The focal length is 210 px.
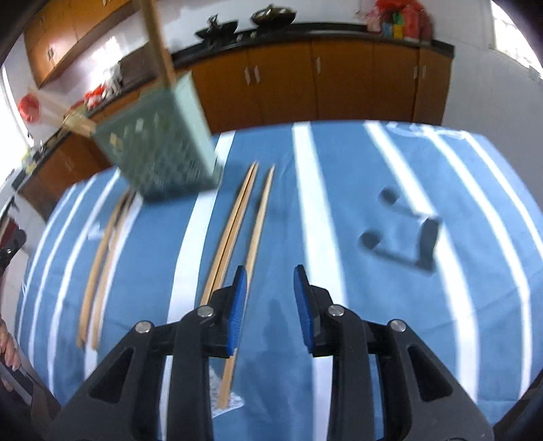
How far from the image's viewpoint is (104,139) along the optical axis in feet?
0.576

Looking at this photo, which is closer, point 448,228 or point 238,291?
point 238,291

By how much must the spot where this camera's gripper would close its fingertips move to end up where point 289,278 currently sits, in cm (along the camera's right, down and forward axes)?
(1.6, 1.3, 4.8)

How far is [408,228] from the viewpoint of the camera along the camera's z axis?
0.605ft

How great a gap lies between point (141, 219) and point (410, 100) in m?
1.766

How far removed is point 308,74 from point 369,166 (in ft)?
3.838

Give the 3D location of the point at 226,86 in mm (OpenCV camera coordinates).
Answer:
(-281, -849, 1094)

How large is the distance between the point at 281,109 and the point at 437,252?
1.347 metres

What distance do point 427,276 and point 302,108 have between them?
1372 millimetres

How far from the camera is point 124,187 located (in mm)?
326

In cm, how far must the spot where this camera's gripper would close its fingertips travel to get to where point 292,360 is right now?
7.1

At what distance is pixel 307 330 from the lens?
74 millimetres

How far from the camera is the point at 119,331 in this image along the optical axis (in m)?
0.158

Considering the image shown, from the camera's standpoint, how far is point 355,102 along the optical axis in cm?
119.8

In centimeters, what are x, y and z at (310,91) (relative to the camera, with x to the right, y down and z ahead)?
(25.5, -84.3, 115.0)

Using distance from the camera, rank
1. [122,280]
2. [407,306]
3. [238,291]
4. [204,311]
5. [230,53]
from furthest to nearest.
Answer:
1. [230,53]
2. [122,280]
3. [407,306]
4. [238,291]
5. [204,311]

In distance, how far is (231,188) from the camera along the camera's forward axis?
264mm

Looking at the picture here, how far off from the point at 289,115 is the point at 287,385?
1455mm

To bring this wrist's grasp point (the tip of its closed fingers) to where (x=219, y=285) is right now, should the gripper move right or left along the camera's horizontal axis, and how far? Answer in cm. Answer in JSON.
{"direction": "left", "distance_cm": 4.7}

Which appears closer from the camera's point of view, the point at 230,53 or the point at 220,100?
the point at 230,53

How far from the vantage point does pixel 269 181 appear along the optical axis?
0.838 ft

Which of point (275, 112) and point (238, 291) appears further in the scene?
point (275, 112)

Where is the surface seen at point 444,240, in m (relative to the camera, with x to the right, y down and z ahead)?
(0.187, 0.020, 0.167)

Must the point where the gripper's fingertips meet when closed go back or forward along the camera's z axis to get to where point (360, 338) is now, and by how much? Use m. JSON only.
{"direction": "back", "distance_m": 0.070}

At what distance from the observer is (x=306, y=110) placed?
1.264m

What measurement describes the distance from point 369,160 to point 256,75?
3.799 ft

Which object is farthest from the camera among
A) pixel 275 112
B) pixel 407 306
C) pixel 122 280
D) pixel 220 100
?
pixel 275 112
